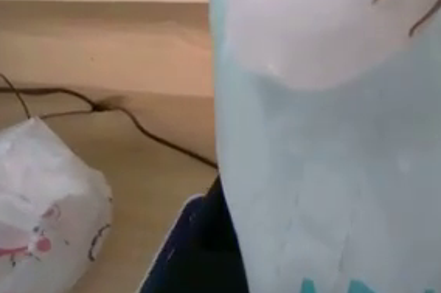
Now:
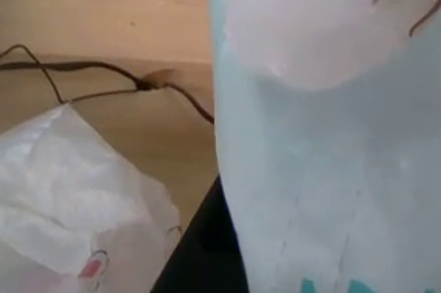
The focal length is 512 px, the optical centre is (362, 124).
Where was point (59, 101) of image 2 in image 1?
[29, 117]
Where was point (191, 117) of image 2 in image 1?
[135, 134]
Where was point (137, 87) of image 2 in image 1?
[93, 109]
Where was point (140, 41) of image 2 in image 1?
[99, 73]
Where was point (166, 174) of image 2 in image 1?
[109, 172]
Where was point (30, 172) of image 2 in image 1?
[8, 162]
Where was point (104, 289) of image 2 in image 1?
[54, 228]
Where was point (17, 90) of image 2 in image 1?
out of view
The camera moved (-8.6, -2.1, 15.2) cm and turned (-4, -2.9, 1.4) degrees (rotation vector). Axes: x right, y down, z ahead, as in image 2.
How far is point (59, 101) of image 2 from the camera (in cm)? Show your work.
Same point in image 1: (29, 117)
Lens distortion: small
With the camera's turn undone = (29, 117) rotated by (4, 2.9, -1.4) degrees = (63, 90)
Disparity in y = 90 - 101 = -11 px
Pixels from centre = 90 - 124 = -34 px
Depth = (focal length × move down - pixels from centre × move ahead) / disparity = (512 × (-2.1) - (-34) × 15.2) / (-11) = (-1075.2 - (-516.8)) / (-11) = -558.4 / (-11) = 50.8 cm
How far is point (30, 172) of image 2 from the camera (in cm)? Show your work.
Same point in image 1: (8, 162)
Lens distortion: too large to triangulate
Depth ≈ 30.0 cm
